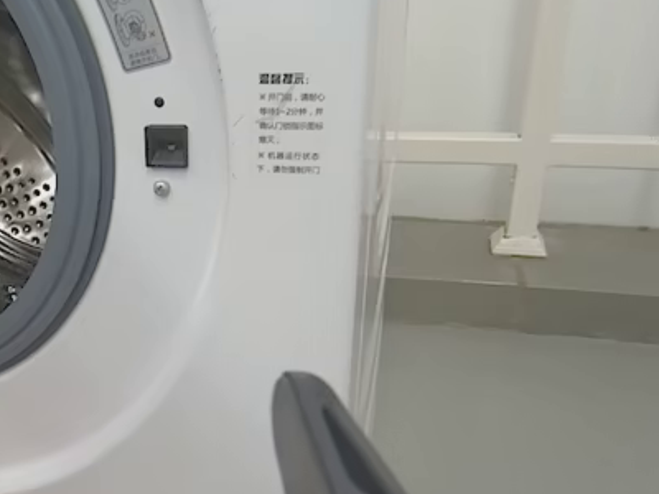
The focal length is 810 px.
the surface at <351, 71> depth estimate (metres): 0.37
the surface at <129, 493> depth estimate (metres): 0.47
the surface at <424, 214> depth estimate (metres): 1.44
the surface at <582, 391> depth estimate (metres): 1.12
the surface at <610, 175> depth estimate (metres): 1.44
